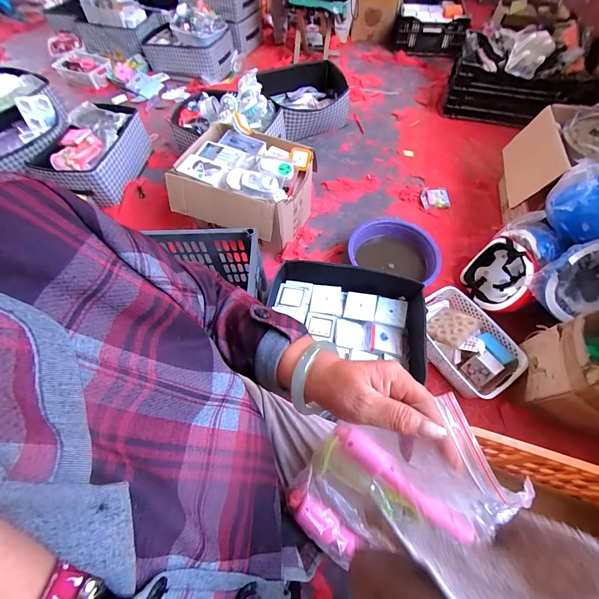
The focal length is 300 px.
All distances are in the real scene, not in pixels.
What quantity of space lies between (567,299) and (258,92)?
52.88 inches

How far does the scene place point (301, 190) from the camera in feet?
3.150

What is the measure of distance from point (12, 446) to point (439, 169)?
150.5cm

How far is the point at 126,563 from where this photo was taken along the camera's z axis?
0.149m

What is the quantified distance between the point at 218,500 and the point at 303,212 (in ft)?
3.250

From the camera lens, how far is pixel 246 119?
4.140ft

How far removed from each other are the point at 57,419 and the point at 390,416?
208mm

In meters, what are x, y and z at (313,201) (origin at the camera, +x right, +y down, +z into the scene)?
(0.057, -0.413, 1.255)

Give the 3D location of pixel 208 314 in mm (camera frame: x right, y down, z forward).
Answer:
(-104, 17, 340)

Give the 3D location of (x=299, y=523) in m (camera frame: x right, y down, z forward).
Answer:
(0.000, 0.256, 0.340)

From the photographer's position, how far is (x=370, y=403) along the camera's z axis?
23.5cm

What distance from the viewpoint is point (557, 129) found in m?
1.003

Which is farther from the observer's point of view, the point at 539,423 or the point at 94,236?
the point at 539,423

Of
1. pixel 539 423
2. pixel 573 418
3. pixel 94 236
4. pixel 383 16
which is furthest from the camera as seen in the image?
pixel 383 16

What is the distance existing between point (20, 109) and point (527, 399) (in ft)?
7.322

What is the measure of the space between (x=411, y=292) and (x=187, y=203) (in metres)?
0.768

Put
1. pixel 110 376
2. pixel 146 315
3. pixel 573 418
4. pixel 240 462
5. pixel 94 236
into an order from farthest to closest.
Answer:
pixel 573 418 → pixel 240 462 → pixel 146 315 → pixel 94 236 → pixel 110 376

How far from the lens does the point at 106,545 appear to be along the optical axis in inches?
5.62

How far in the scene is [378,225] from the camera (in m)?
1.028

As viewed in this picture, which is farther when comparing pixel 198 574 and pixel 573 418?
pixel 573 418

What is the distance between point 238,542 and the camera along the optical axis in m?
0.232

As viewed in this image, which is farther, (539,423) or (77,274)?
(539,423)

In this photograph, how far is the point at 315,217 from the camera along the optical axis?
1200 millimetres
